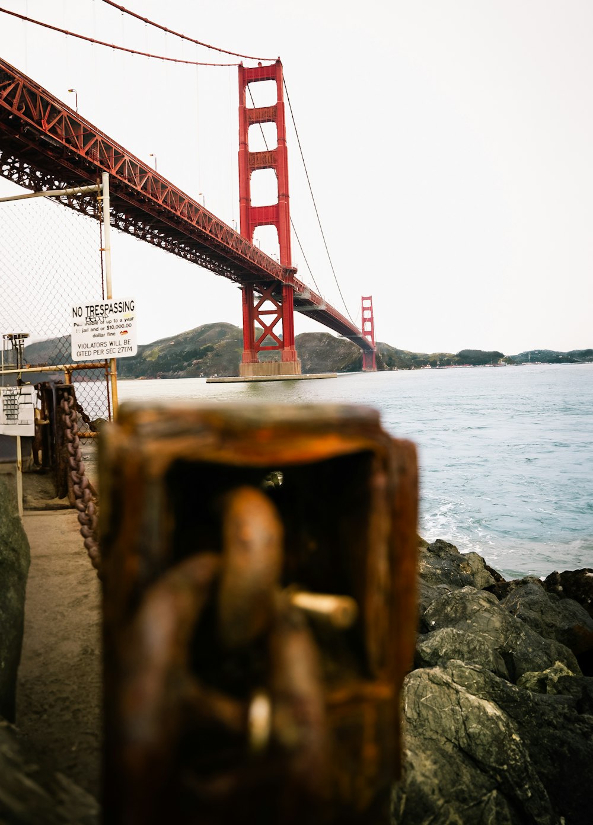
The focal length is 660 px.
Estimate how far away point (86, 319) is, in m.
5.908
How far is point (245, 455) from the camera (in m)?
1.925
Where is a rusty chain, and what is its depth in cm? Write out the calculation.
Position in the image: (80, 484)
Edge pixels: (65, 399), (100, 575)
Size in the image = sqrt((100 - 65)^2 + (575 - 399)^2) = 179 px
True size: about 107.8 cm
Distance from the camera = focal length * true size / size in the image = 660 * 107.8 / 179 = 397.5 cm
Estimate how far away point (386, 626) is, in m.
2.052
